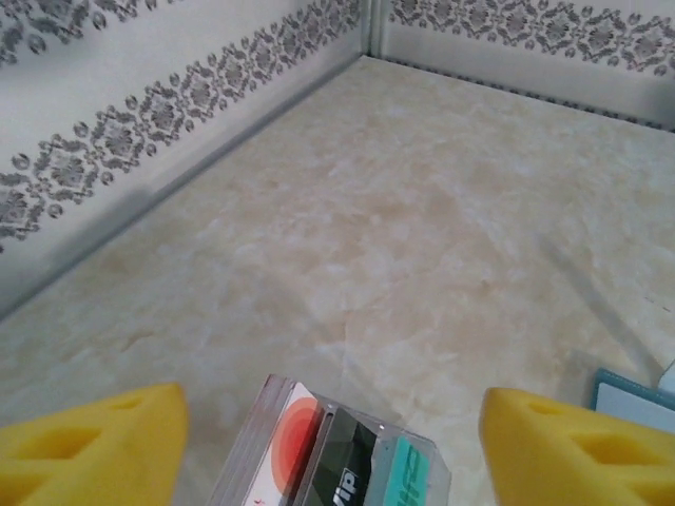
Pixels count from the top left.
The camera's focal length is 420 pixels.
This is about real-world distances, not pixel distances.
Q1. What's the length of the vector from point (191,288) to point (229,70)?
A1. 29.5 cm.

Q2. Depth to point (551,297), please.
A2. 37.0 cm.

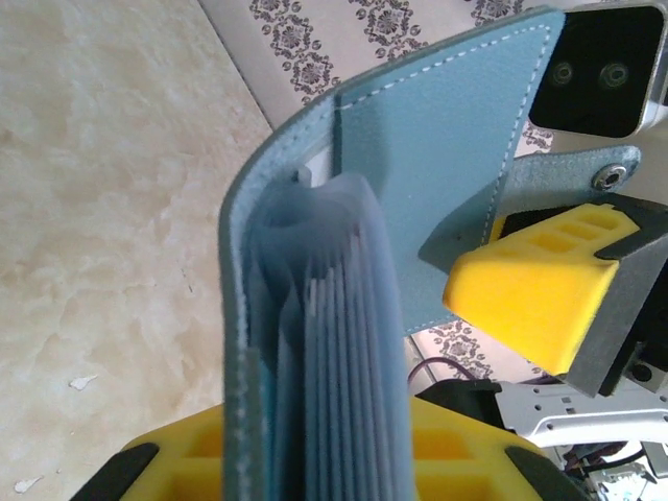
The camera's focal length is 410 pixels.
Q3. What's the length of the vector from point (102,342) to point (26,402)?
A3. 5.2 cm.

Q4. Depth to point (201,134), please.
A4. 43.1 cm.

